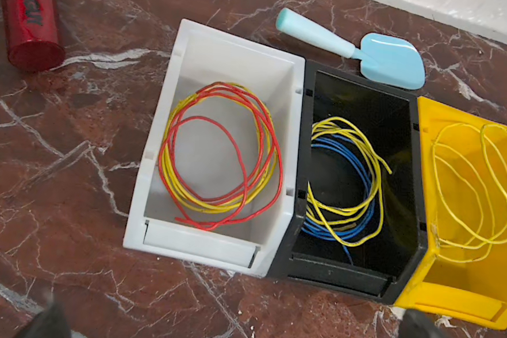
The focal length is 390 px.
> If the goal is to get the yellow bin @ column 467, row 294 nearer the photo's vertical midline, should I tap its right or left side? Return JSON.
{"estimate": "right"}
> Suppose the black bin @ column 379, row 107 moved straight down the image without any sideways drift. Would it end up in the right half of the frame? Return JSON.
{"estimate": "yes"}
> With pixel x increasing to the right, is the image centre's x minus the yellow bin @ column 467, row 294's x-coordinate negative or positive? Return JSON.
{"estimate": "negative"}
